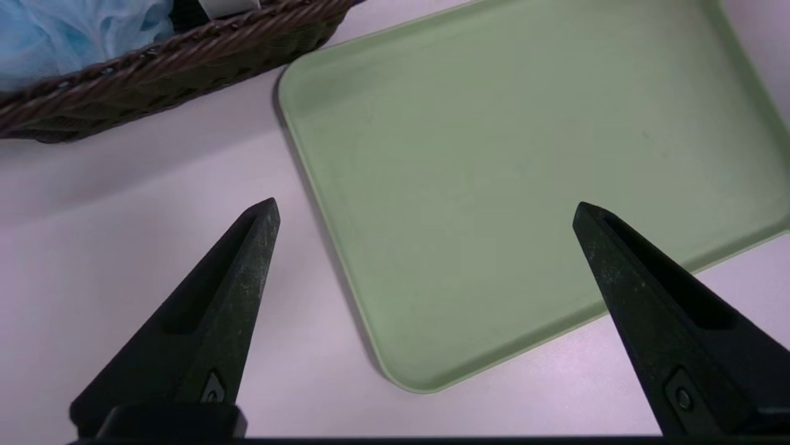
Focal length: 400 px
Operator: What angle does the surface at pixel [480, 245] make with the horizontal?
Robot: 1 degree
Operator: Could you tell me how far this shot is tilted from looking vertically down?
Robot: 11 degrees
